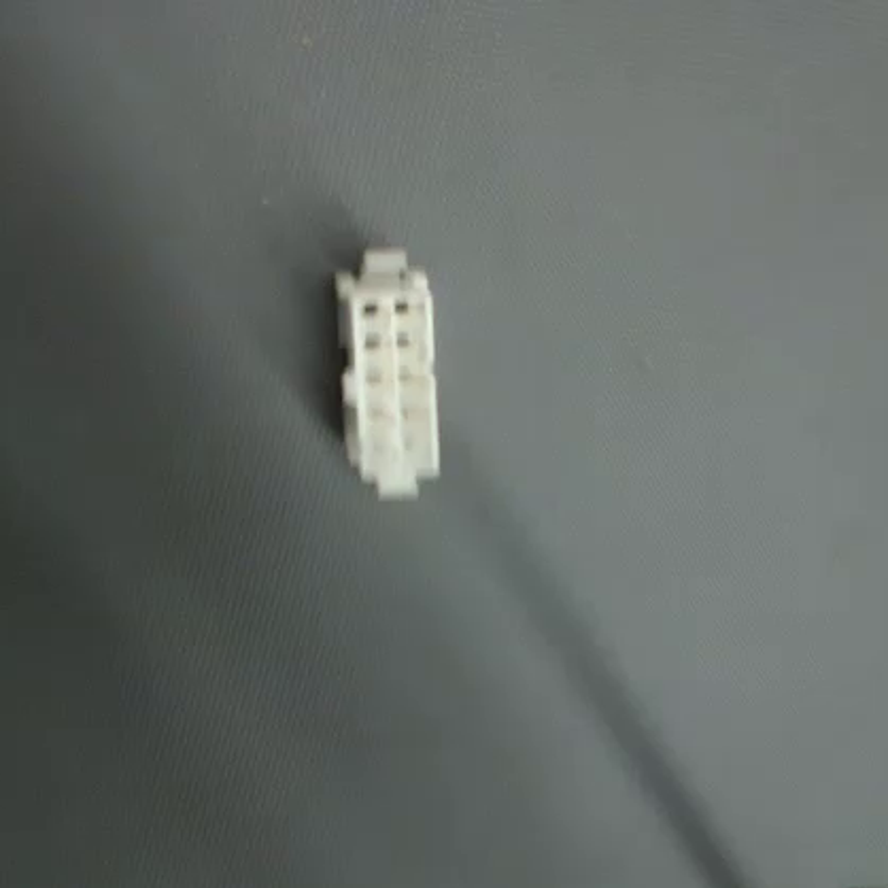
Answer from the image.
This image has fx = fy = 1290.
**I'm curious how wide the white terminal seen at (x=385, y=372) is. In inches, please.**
0.5

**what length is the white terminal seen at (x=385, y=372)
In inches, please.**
1.3

